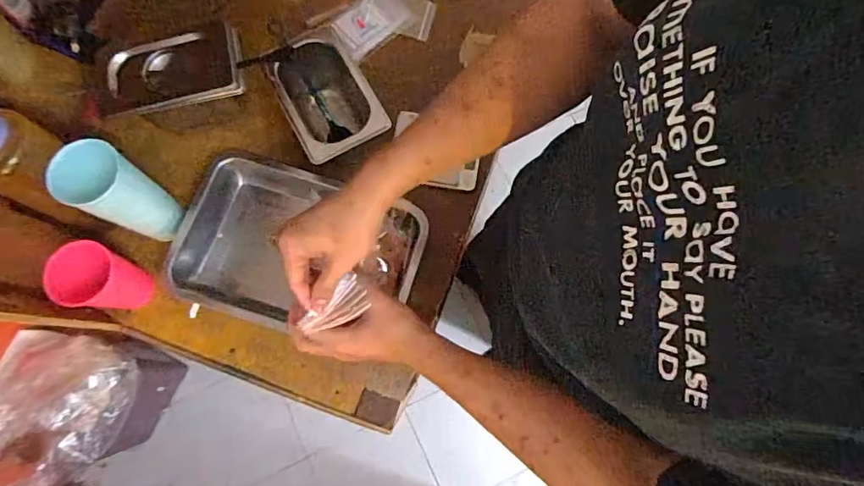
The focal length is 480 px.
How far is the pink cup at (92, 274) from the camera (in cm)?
57.8
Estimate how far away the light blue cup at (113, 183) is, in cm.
58.2
